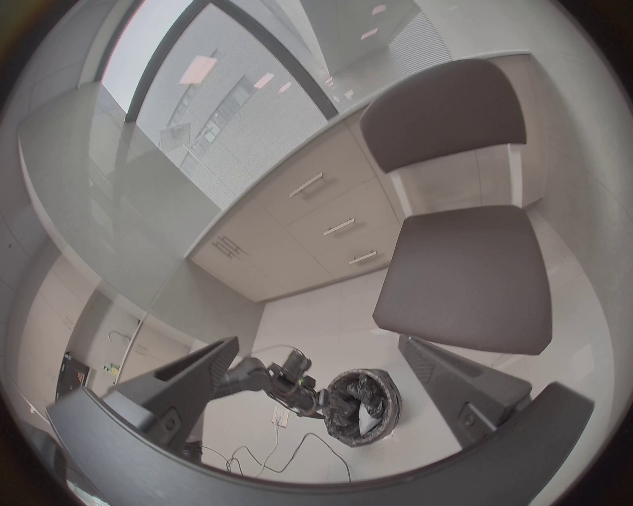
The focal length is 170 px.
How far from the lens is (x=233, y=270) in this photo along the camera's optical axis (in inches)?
41.97

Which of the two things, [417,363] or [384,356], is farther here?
[384,356]

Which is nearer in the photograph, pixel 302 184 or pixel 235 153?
pixel 302 184

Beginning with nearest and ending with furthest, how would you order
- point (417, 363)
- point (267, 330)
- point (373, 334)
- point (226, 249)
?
1. point (417, 363)
2. point (373, 334)
3. point (226, 249)
4. point (267, 330)

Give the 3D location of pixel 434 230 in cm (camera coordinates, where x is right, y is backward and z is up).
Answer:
(32.1, -40.7, 6.4)

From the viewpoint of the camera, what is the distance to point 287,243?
32.76 inches

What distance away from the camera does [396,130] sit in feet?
1.070

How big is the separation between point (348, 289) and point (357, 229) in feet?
1.481

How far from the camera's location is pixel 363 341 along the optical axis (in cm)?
76.6

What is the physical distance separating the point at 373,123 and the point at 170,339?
8.379 feet

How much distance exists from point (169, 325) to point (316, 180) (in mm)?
1145

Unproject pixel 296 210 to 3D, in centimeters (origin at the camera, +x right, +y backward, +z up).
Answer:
(-8.1, -69.1, 17.5)

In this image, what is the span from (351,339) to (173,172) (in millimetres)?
1770

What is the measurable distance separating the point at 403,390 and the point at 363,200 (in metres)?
0.770

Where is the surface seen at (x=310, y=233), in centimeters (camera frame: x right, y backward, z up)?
(-2.6, -77.2, 9.1)

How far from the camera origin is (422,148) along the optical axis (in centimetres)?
32.6

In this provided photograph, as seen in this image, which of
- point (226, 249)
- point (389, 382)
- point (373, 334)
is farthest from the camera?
point (226, 249)

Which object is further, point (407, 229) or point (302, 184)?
point (302, 184)

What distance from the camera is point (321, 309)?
41.80 inches

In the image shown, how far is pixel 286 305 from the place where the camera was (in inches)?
50.87

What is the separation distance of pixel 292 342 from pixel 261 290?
1.450 feet

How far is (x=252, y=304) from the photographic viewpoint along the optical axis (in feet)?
4.451

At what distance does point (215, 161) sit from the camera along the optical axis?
3.400 ft
